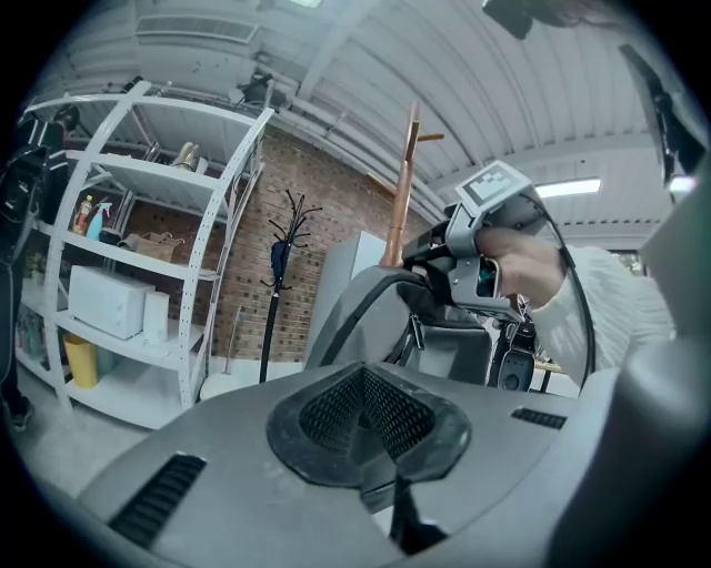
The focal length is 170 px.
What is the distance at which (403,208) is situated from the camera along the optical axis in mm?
334

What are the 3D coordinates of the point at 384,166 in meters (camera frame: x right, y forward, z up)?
(0.305, 1.626, 1.282)

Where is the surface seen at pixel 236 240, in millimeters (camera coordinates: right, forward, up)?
(-986, 1168, 345)

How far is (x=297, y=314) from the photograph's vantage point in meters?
1.483

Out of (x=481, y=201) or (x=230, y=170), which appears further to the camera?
(x=230, y=170)

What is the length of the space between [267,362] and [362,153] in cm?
206.6

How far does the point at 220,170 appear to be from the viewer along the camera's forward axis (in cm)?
98.6

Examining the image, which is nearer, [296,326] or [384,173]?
[296,326]

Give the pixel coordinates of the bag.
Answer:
(361, 316)

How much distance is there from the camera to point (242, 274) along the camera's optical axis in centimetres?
121.5

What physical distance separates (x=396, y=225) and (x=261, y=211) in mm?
1390

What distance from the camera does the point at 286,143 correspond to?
51.31 inches

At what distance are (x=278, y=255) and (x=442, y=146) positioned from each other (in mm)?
2096

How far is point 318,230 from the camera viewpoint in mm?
1563

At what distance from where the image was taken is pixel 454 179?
70.13 inches

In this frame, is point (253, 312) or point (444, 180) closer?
point (253, 312)

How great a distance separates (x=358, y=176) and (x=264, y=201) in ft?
3.638

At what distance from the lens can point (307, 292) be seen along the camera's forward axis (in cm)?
152.9
